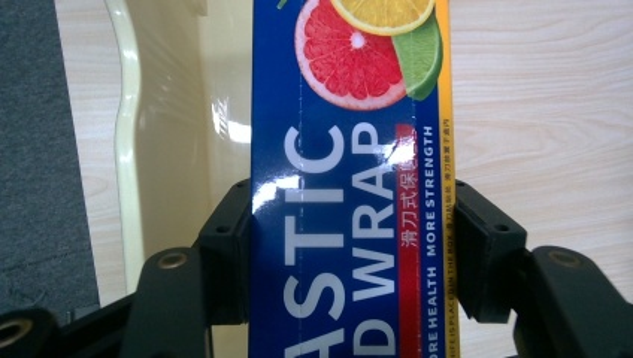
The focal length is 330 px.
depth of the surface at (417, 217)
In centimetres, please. 8.2 centimetres
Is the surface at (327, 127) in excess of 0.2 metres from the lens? nope
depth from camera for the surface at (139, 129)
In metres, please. 0.174 metres
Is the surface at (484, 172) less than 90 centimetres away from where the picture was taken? yep
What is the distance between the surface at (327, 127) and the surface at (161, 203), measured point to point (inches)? 6.0 inches
